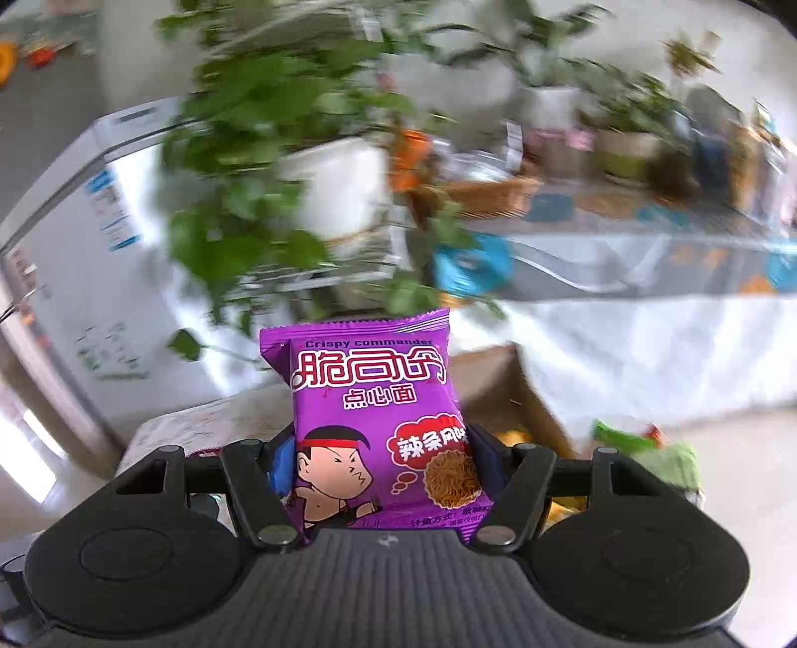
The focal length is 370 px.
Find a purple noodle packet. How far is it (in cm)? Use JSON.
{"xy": [383, 448], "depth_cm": 11.1}
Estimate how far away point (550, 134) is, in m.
0.55
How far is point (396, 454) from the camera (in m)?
0.11
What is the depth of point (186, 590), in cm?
3.8
